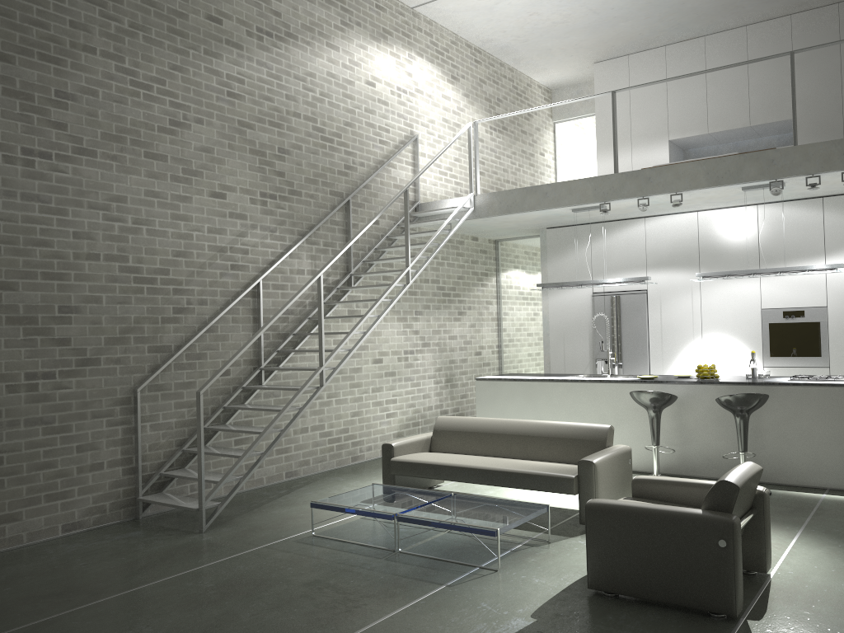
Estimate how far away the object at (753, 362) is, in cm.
764.5
